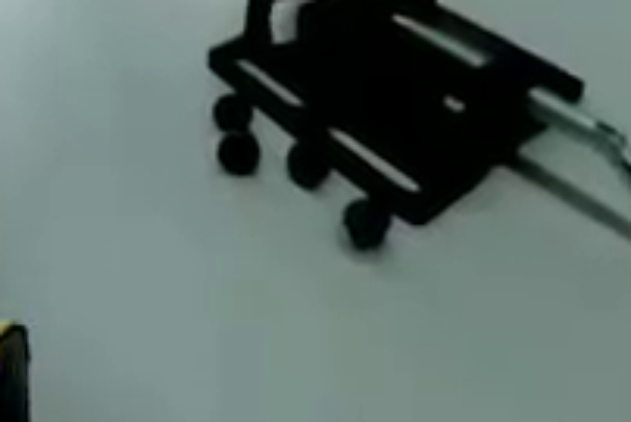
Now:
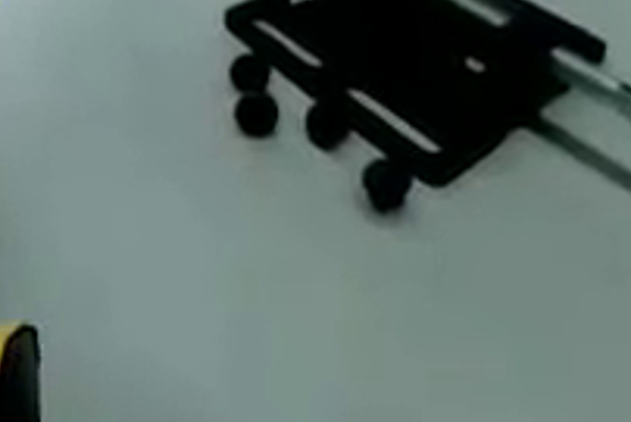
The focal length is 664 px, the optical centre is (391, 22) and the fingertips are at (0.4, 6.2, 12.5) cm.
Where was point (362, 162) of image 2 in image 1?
[343, 201]
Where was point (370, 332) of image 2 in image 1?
[352, 366]
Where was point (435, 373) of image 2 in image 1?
[417, 405]
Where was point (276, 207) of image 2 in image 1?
[259, 243]
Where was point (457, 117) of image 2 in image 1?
[437, 156]
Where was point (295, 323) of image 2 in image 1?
[278, 357]
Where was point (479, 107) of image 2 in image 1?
[459, 146]
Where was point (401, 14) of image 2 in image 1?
[381, 54]
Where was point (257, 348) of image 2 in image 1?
[241, 381]
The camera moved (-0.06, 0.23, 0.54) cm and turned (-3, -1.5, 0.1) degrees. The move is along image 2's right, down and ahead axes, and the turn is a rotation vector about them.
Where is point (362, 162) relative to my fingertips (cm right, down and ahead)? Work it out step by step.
In image 1: (343, 201)
Lens distortion: small
With the camera's turn undone = (343, 201) rotated by (3, 1.5, -0.1) degrees = (361, 164)
Shift in y = 164 - 162 = 2 px, too small to triangulate
Estimated depth ≈ 26.8 cm
Right of the camera = (x - centre x) · depth / focal length = (362 - 391) · 26.8 / 664 = -1.2 cm
Down from the camera = (y - centre y) · depth / focal length = (162 - 22) · 26.8 / 664 = 5.7 cm
Offset = (right, down, depth) - fingertips = (-1.2, 5.7, 26.8) - (0.4, 6.2, 12.5) = (-1.6, -0.5, 14.3) cm
Is that point where the fingertips would close? no
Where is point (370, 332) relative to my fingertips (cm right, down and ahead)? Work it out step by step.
In image 1: (352, 366)
Lens distortion: too large to triangulate
Estimated depth ≈ 20.3 cm
Right of the camera ≈ -0.7 cm
Down from the camera ≈ 10.3 cm
Offset = (right, down, depth) - fingertips = (-0.7, 10.3, 20.3) - (0.4, 6.2, 12.5) = (-1.1, 4.1, 7.8) cm
Is that point where the fingertips would close? no
